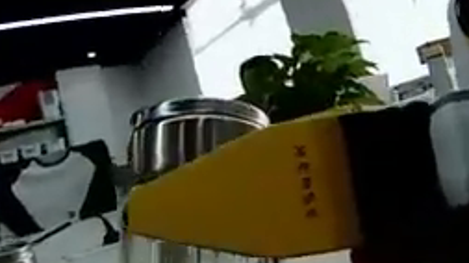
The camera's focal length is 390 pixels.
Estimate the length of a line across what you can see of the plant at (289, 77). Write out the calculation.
True span ≈ 37.7 cm
Edge pixels: (244, 86), (370, 61)
Apparent span = √((370 - 244)² + (86 - 61)²) = 128 px
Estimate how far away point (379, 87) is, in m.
1.28
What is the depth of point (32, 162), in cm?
130.2
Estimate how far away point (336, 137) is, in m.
0.07
